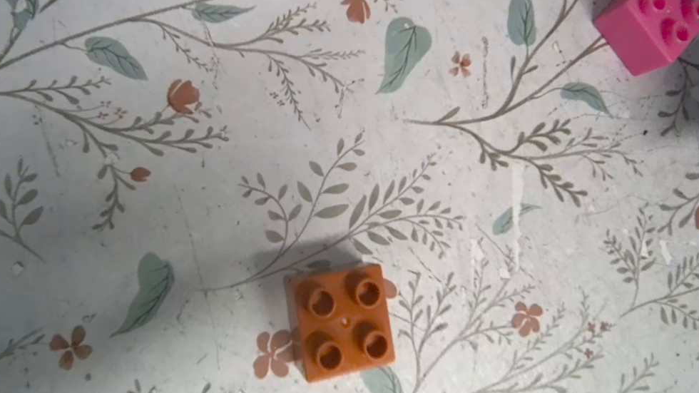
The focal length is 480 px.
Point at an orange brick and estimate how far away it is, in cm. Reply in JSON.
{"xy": [340, 322], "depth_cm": 16.0}
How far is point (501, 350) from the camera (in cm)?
19.2
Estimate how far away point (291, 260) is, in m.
0.178
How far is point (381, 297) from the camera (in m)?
0.160
